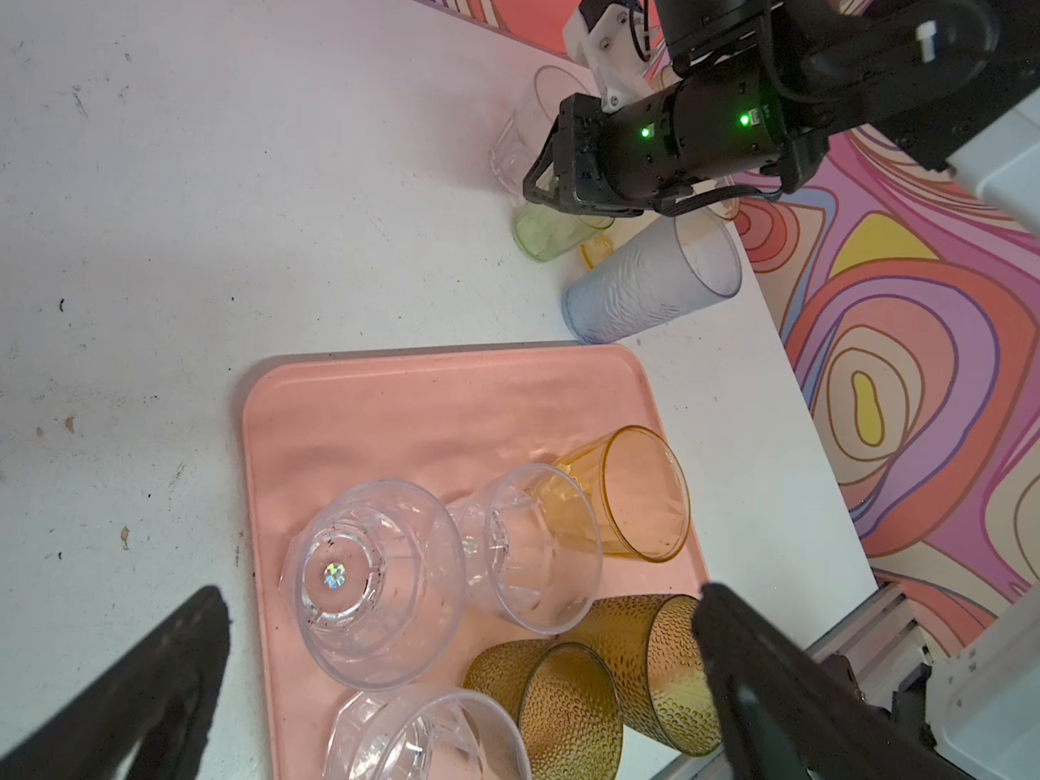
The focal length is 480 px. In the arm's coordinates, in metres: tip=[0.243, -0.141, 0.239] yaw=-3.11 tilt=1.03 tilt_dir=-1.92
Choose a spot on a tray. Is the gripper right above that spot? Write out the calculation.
Tray: pixel (440, 423)
Going straight down, the gripper lands at: (254, 600)
Error right in the image ≈ 0.114 m
Error up in the image ≈ 0.111 m
Image right, in the arm's axes = (cos(yaw), sin(yaw)) = (cos(-3.11), sin(-3.11)) = (-1.000, -0.032)
Image up, in the arm's axes = (-sin(yaw), cos(yaw)) = (0.032, -1.000)
Move = error right × image right + error up × image up = 0.114 × (-1.000, -0.032) + 0.111 × (0.032, -1.000) = (-0.110, -0.115) m
New position = tip + move = (0.243, -0.141) + (-0.110, -0.115) = (0.133, -0.256) m
Length of the move = √((-0.110)² + (-0.115)²) = 0.159 m
Lined up (within 0.02 m)? 0.159 ≥ 0.02, so no
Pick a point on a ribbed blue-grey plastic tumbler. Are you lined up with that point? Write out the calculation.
Ribbed blue-grey plastic tumbler: pixel (674, 270)
Going straight down, the gripper lands at: (254, 600)
Error right in the image ≈ 0.245 m
Error up in the image ≈ 0.209 m
Image right, in the arm's axes = (cos(yaw), sin(yaw)) = (cos(-3.11), sin(-3.11)) = (-1.000, -0.032)
Image up, in the arm's axes = (-sin(yaw), cos(yaw)) = (0.032, -1.000)
Move = error right × image right + error up × image up = 0.245 × (-1.000, -0.032) + 0.209 × (0.032, -1.000) = (-0.238, -0.217) m
New position = tip + move = (0.243, -0.141) + (-0.238, -0.217) = (0.005, -0.358) m
Length of the move = √((-0.238)² + (-0.217)²) = 0.322 m
Lined up (within 0.02 m)? 0.322 ≥ 0.02, so no
